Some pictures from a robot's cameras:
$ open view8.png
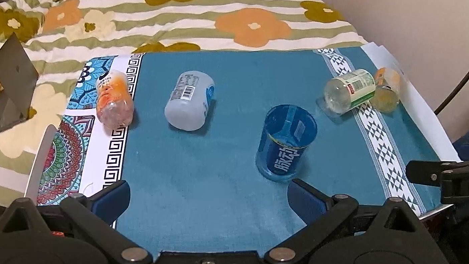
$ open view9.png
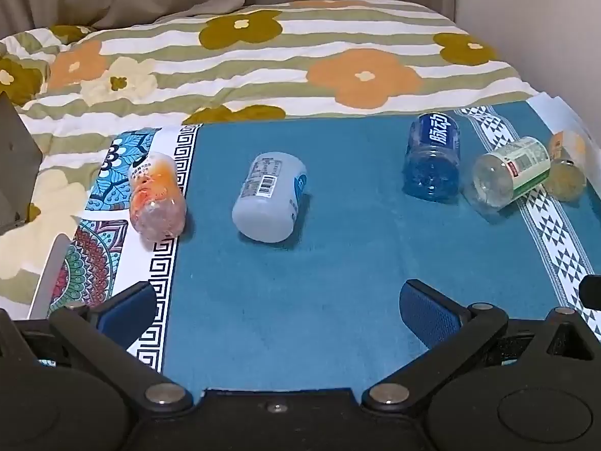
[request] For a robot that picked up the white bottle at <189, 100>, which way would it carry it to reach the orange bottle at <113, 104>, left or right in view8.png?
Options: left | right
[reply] left
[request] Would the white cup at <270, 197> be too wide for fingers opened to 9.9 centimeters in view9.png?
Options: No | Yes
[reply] No
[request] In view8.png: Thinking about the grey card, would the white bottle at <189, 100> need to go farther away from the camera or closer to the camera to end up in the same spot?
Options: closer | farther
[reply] farther
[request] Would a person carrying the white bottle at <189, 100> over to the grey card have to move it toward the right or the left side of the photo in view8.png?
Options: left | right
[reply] left
